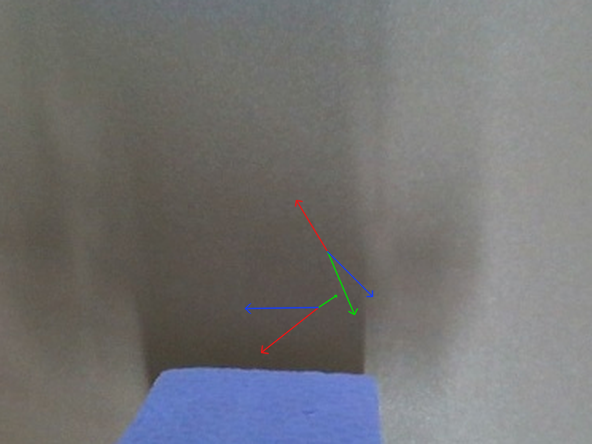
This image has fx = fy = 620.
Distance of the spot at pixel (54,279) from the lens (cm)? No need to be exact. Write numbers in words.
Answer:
nineteen centimetres
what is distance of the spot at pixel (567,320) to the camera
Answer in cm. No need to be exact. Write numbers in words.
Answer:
eighteen centimetres
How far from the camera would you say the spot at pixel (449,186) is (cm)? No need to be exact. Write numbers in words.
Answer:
seventeen centimetres
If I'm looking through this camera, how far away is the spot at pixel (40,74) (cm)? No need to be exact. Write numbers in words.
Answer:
eighteen centimetres
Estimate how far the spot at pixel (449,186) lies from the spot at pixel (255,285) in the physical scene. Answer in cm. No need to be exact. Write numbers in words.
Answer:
six centimetres
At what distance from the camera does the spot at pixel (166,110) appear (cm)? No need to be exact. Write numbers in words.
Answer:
eighteen centimetres
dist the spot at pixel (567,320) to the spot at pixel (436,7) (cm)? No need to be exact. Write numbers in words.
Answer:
nine centimetres
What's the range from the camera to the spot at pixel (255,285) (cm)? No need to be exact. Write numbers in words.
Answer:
eighteen centimetres
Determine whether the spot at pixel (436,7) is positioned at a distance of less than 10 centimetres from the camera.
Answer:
no
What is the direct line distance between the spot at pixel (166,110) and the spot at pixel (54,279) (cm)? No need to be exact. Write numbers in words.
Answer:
six centimetres
